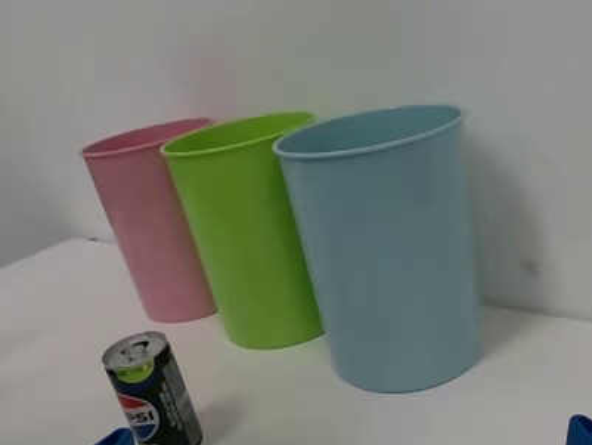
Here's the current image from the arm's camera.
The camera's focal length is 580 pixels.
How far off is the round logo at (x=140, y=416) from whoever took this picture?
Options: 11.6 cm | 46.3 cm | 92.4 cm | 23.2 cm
46.3 cm
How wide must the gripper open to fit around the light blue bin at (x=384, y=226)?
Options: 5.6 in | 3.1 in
5.6 in
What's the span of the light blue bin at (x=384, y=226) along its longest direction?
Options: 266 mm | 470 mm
266 mm
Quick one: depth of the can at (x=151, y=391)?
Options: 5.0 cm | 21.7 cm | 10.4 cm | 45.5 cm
45.5 cm
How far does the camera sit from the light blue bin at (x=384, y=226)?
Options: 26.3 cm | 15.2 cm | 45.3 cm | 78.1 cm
45.3 cm
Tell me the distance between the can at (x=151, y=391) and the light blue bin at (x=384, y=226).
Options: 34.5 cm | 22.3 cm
22.3 cm
